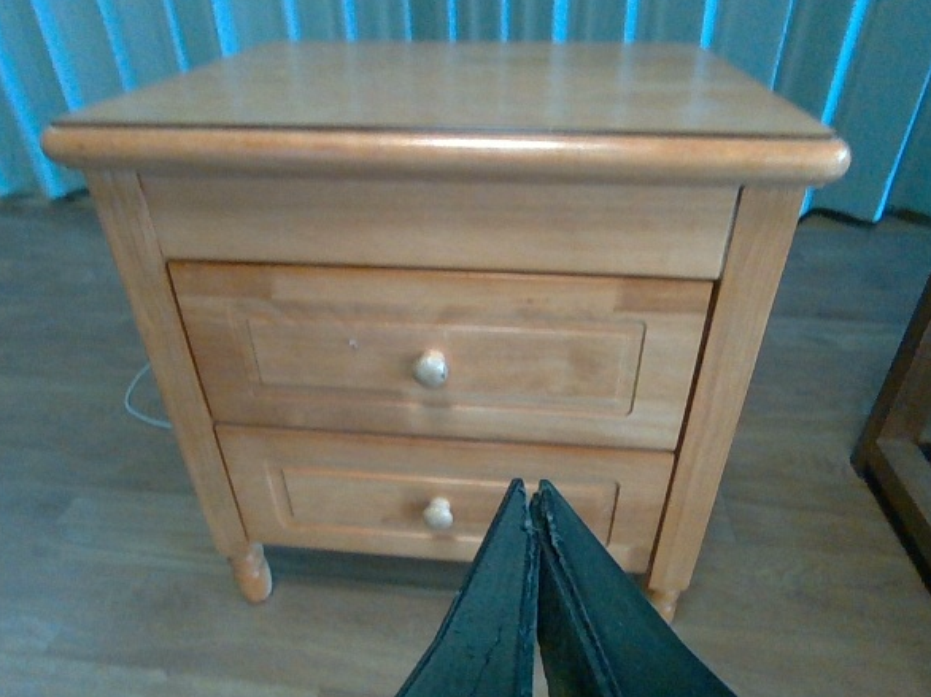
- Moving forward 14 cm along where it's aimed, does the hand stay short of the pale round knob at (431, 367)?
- Yes
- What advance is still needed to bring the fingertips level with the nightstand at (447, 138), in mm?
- About 301 mm along the axis.
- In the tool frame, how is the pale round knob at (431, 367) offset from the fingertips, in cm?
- Shift 3.2 cm to the left, 16.5 cm down and 30.9 cm forward.
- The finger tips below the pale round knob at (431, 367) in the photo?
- Yes.
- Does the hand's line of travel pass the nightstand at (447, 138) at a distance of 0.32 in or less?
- No
